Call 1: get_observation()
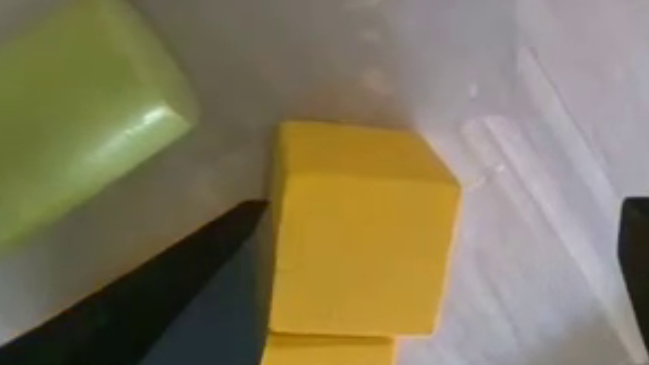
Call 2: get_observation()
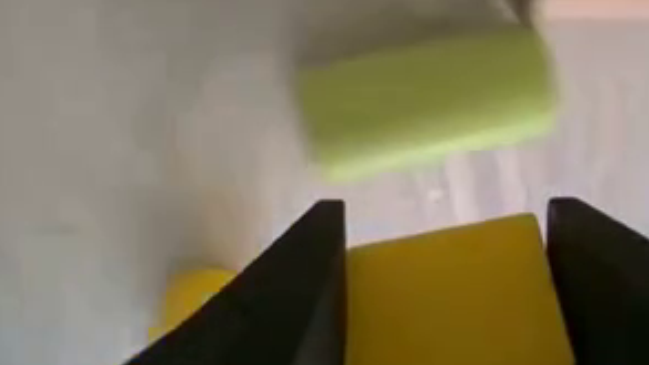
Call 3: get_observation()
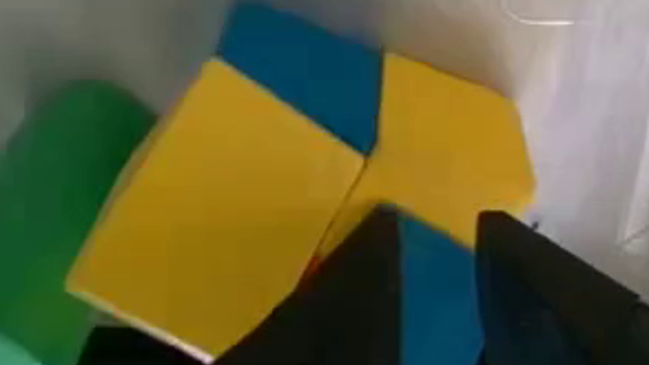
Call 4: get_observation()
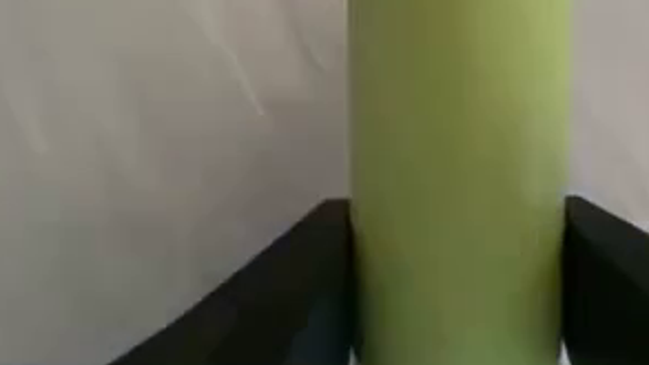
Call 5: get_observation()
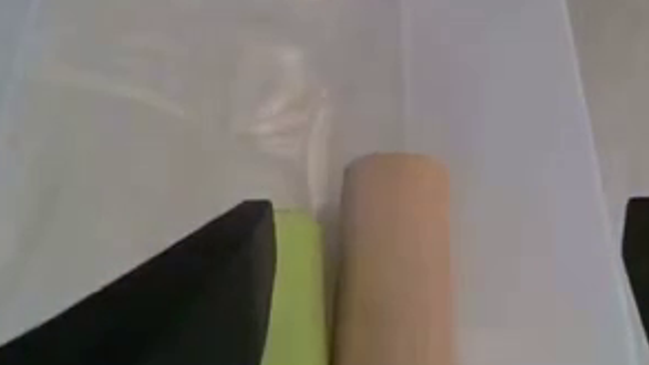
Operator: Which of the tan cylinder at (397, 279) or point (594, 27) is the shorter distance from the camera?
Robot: The tan cylinder at (397, 279).
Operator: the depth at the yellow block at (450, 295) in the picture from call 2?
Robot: 9.3 cm.
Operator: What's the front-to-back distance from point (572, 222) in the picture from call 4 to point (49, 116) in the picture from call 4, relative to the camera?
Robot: 3.7 cm.
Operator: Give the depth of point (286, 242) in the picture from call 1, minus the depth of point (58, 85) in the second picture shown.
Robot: -6.7 cm.
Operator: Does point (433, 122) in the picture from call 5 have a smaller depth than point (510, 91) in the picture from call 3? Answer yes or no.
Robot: No.
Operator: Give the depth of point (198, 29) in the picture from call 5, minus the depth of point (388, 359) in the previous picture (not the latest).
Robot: 13.7 cm.
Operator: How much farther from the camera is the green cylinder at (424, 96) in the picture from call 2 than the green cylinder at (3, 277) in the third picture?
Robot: 4.2 cm.
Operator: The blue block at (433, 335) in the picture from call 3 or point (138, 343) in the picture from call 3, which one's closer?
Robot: The blue block at (433, 335) in the picture from call 3.
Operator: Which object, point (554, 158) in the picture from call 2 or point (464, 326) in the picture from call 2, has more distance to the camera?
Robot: Point (554, 158) in the picture from call 2.
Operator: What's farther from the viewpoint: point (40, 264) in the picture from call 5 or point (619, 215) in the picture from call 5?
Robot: Point (619, 215) in the picture from call 5.
